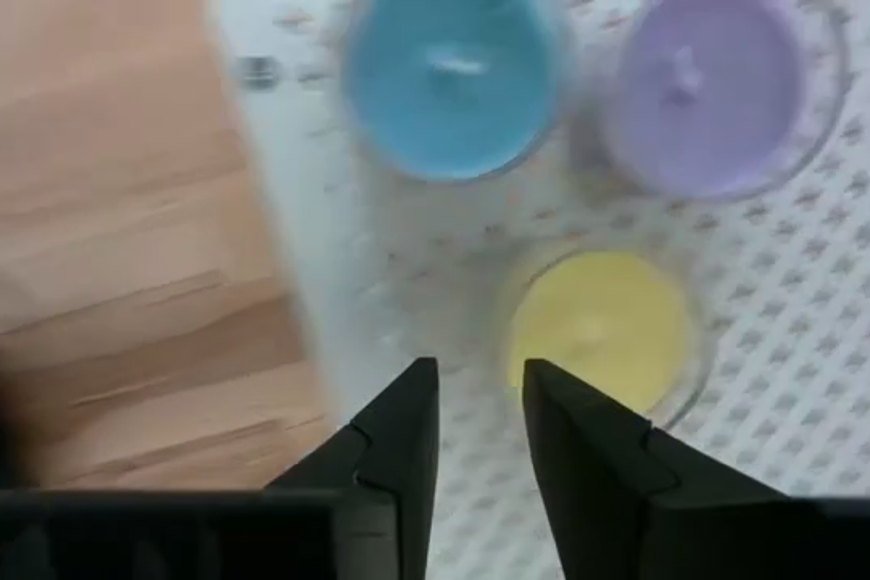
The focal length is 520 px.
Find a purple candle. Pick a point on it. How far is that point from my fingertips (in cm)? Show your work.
Where the fingertips would meet: at (479, 385), depth ≈ 11.0 cm
Purple candle: at (701, 113), depth ≈ 12.1 cm
Ahead = object depth - fingertip depth = 12.1 - 11.0 = 1.1 cm
Right of the fingertips ≈ 5.3 cm
Down from the fingertips ≈ -6.1 cm
Total distance = sqrt(ahead^2 + right^2 + down^2) = sqrt(1.1^2 + 5.3^2 + (-6.1)^2) = 8.2 cm
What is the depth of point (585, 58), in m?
0.151
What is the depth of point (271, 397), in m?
0.328
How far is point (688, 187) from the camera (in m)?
0.126
